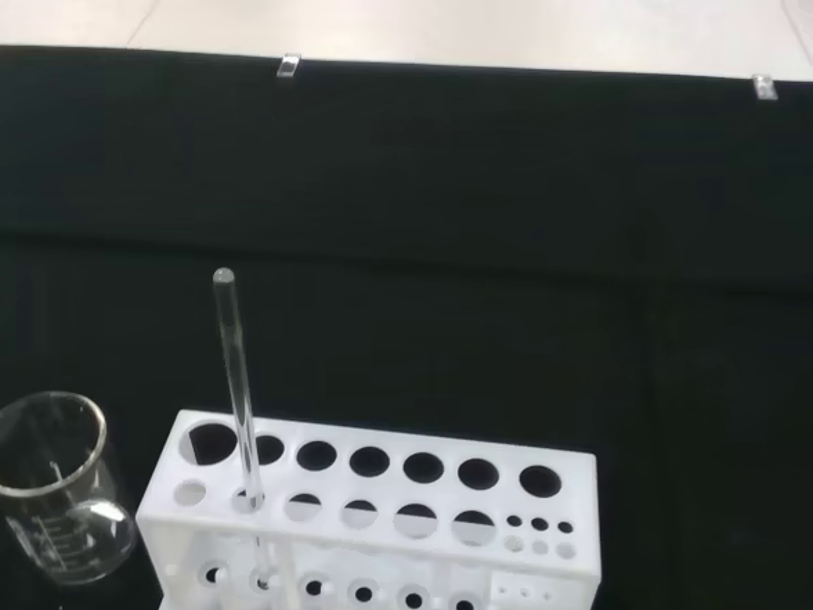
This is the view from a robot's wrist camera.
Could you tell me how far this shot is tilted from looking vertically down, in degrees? 47°.
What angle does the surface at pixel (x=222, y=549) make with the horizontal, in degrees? 8°.
